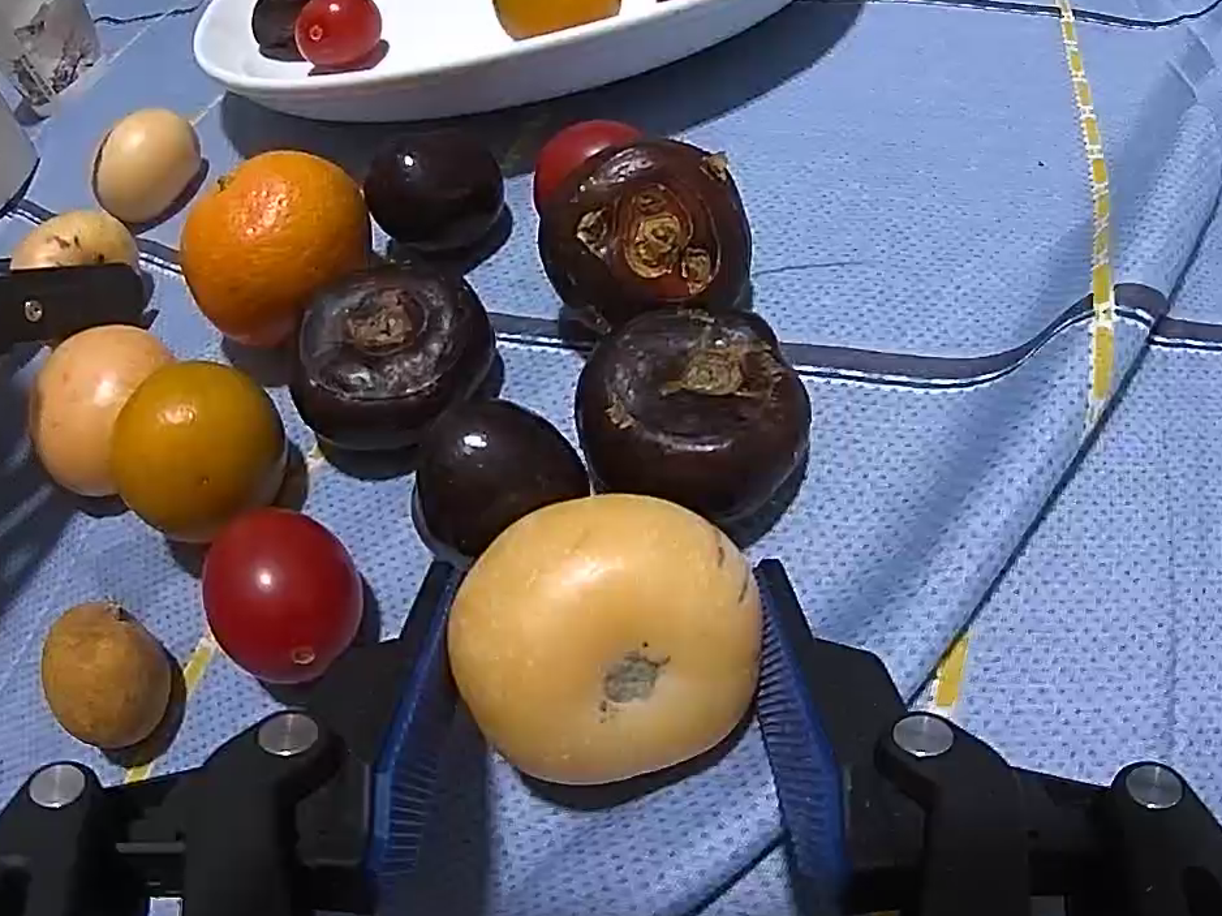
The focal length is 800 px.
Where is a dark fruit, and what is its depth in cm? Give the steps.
Location: (693, 407)
Endpoints: (577, 407), (809, 421)
Apparent size = sqrt((809 - 577)**2 + (421 - 407)**2) = 232 px
Physical size ~ 3.9 cm
Depth = focal length * physical size / apparent size = 800 * 3.9 / 232 = 13.4 cm
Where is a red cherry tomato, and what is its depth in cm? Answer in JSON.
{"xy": [280, 584], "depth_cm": 11.9}
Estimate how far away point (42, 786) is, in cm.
5.8
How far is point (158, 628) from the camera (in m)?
0.144
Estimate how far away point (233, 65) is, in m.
0.245
